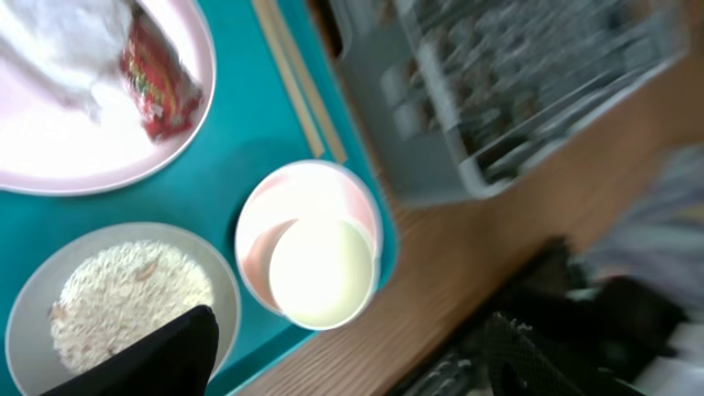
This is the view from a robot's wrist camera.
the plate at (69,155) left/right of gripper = left
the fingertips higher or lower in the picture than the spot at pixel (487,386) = higher
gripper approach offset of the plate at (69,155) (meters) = 0.152
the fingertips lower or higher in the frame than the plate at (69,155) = lower
